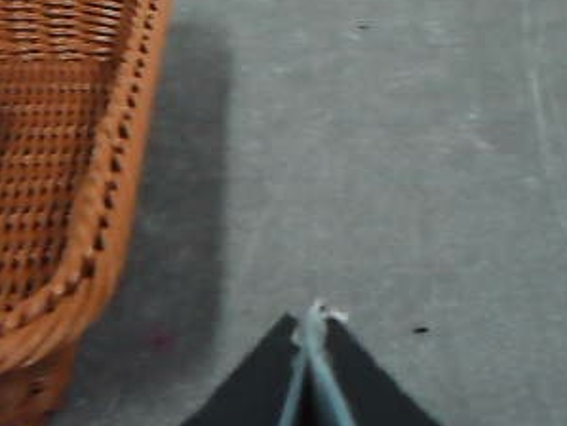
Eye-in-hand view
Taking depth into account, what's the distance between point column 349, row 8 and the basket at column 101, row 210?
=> roughly 28.6 cm
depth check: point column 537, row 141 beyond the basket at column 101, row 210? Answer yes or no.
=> yes
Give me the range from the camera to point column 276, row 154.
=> roughly 38.0 cm
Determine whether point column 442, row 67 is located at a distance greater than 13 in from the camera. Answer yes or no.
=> yes
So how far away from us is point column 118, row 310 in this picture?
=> roughly 30.8 cm
